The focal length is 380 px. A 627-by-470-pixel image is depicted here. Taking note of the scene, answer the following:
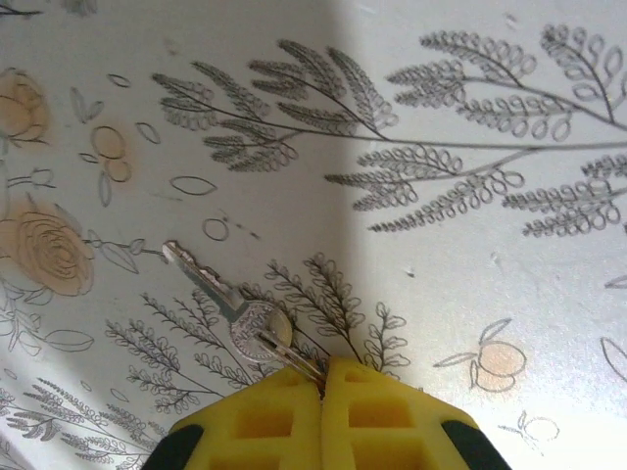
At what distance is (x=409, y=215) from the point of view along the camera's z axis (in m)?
0.075

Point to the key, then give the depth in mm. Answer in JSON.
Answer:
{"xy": [227, 305], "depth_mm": 95}

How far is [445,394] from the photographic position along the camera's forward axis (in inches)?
3.45

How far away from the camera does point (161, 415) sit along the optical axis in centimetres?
12.0

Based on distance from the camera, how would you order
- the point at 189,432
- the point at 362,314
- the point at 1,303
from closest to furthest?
the point at 189,432 < the point at 362,314 < the point at 1,303

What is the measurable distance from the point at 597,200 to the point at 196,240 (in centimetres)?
8.2

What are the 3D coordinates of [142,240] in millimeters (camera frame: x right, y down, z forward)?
(-44, 1, 96)

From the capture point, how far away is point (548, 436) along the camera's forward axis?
0.276 feet

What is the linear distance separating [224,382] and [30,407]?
0.090m

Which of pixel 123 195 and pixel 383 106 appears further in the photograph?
pixel 123 195

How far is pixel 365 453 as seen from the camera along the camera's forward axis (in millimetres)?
59

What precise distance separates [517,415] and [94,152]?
11.5 cm

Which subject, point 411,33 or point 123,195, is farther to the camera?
point 123,195

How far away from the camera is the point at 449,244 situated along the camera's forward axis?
2.95 inches

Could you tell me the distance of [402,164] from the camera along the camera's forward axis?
2.83 inches

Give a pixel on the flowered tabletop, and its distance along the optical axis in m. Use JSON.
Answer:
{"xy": [470, 147], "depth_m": 0.067}

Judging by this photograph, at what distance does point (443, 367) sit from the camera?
0.280 ft

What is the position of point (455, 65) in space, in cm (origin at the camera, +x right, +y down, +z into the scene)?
(2.3, -2.8, 6.4)

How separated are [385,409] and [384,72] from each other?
6.2cm
